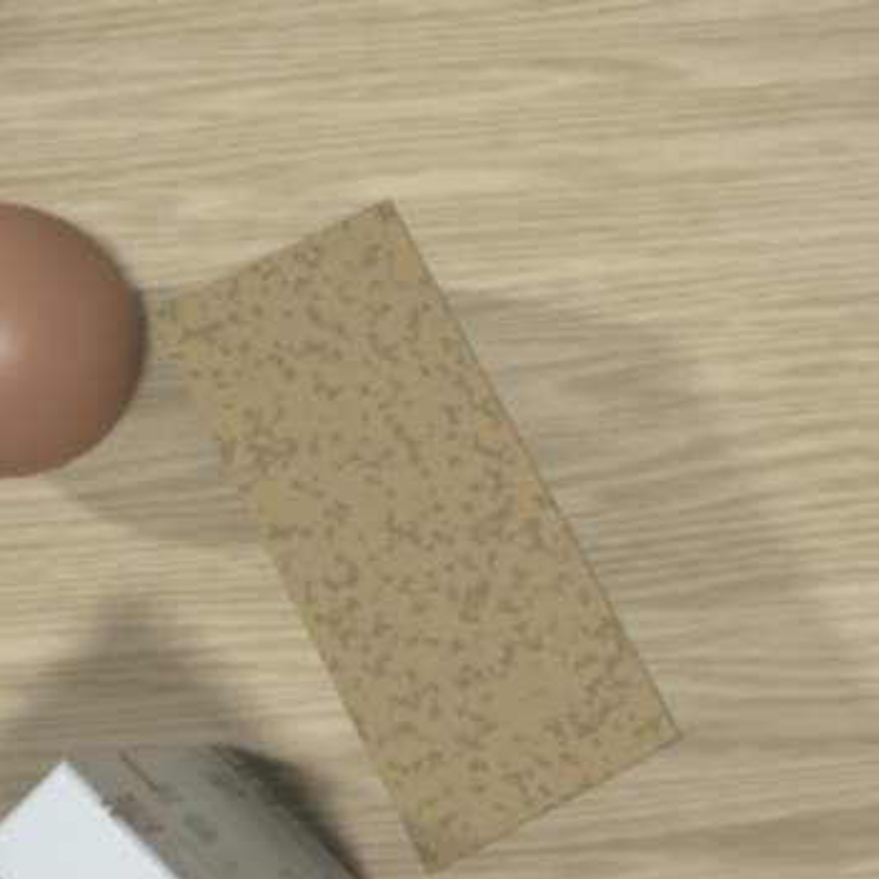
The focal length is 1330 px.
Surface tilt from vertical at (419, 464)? 90°.
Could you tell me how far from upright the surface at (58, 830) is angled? 90°.
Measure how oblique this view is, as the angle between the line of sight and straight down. 12°.
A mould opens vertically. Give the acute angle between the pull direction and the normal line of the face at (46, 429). 65°.
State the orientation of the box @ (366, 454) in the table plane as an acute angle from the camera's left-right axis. 63°.
